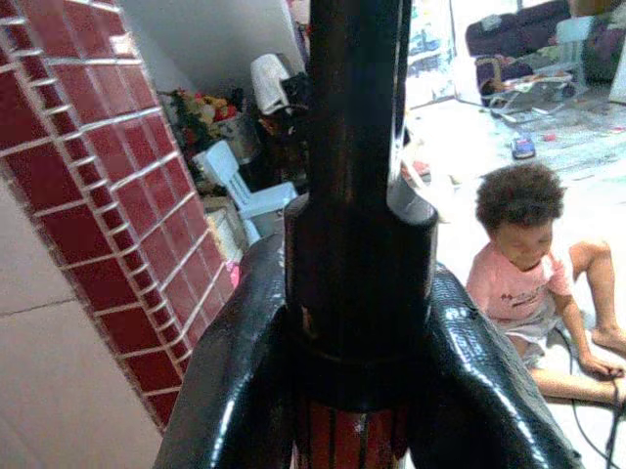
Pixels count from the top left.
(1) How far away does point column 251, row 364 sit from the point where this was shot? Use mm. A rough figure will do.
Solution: 55
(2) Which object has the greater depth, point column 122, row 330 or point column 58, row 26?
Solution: point column 122, row 330
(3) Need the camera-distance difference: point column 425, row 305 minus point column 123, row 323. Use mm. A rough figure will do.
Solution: -311
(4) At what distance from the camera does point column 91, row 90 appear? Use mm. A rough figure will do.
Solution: 334
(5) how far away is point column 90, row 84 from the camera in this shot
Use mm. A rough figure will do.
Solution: 336
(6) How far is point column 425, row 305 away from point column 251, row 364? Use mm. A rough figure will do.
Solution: 27
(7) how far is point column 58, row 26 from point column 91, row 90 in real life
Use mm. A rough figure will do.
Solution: 49
